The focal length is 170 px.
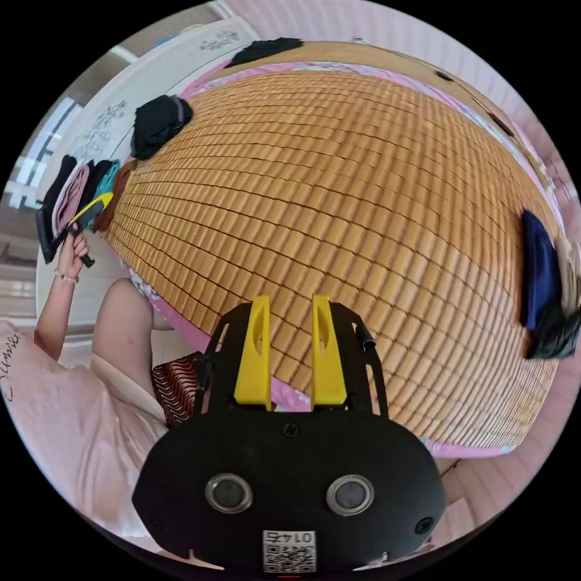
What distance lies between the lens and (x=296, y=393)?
0.751 ft
